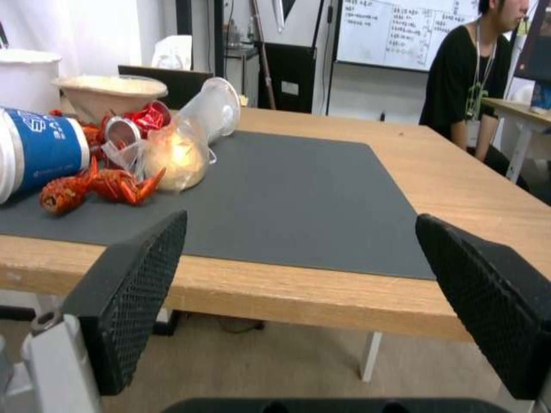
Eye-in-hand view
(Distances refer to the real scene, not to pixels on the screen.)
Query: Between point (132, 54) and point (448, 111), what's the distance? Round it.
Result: 163 centimetres
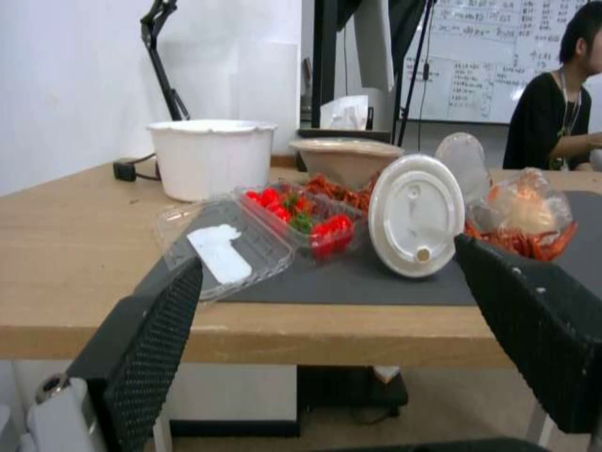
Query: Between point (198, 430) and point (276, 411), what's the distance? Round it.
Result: 27 centimetres
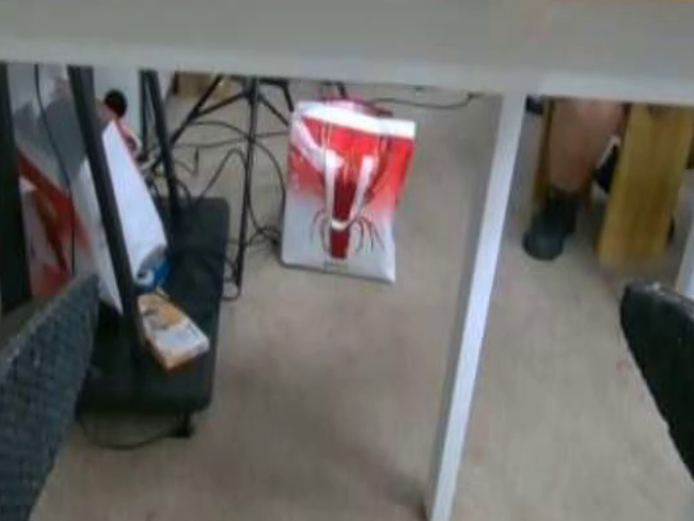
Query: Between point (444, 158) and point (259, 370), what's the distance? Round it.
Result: 120 centimetres
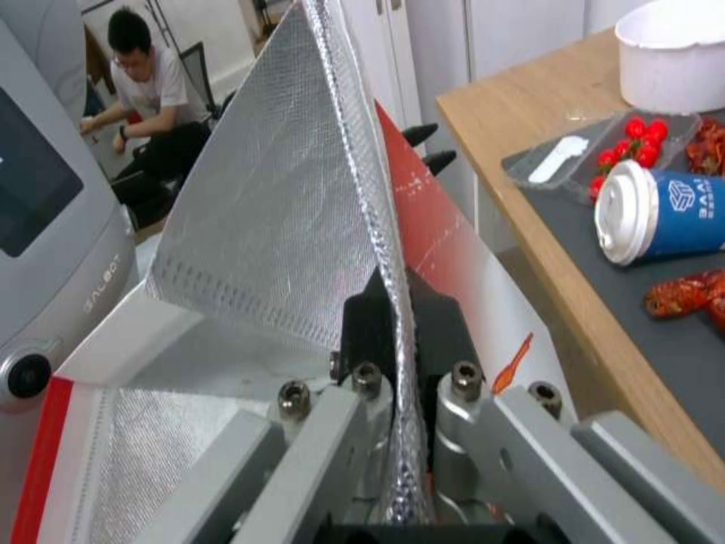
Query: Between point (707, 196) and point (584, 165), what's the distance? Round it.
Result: 17 centimetres
